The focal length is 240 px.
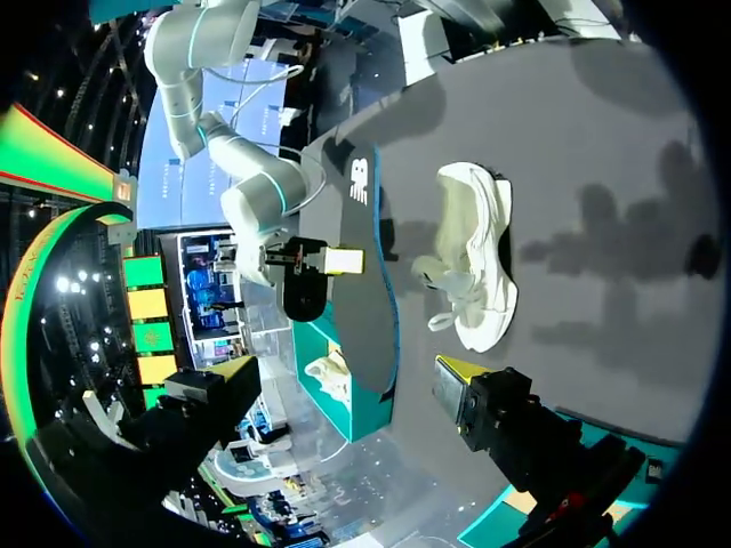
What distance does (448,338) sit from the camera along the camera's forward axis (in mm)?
443

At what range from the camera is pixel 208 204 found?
5.949ft

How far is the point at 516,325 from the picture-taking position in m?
0.321

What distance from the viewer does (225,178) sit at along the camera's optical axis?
72.94 inches

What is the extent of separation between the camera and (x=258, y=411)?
4.862 m

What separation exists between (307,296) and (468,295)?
0.215 metres

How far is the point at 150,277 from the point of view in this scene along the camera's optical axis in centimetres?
503.7

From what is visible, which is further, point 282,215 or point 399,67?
point 399,67

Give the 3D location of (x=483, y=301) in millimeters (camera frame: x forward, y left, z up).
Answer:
(303, -179, -42)

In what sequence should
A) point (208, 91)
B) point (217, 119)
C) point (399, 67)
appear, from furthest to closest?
1. point (208, 91)
2. point (399, 67)
3. point (217, 119)

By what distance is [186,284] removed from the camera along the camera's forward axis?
5492 millimetres

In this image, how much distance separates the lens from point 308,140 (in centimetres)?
259.7

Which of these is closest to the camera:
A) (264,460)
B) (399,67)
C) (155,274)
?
(399,67)

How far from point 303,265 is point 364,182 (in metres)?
0.123

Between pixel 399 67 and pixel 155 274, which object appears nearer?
pixel 399 67

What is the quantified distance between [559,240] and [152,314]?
8.041 meters

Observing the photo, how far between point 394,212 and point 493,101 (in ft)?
1.105

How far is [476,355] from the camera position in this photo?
0.387 metres

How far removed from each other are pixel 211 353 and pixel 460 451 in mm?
7697

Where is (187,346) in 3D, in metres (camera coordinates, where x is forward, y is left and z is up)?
(5.780, 5.060, -2.250)

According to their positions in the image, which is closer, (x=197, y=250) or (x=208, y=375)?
(x=208, y=375)

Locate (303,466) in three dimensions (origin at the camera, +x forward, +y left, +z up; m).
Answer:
(4.514, 1.312, -4.883)

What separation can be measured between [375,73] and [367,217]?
6.991 ft
